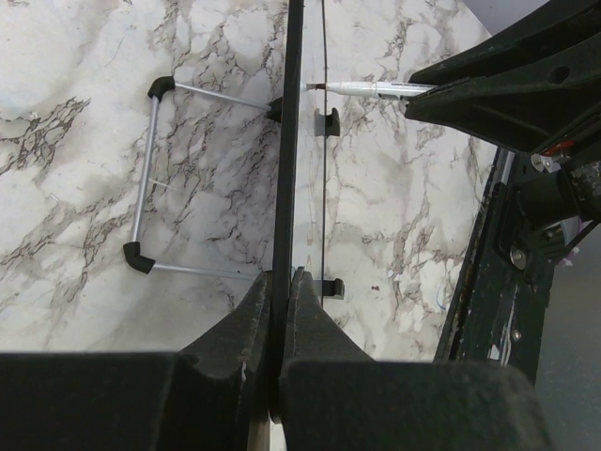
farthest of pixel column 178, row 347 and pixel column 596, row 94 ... pixel column 178, row 347
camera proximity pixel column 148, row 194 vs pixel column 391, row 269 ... pixel column 148, row 194
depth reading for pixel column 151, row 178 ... 30.2cm
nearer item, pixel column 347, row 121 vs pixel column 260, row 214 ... pixel column 260, row 214
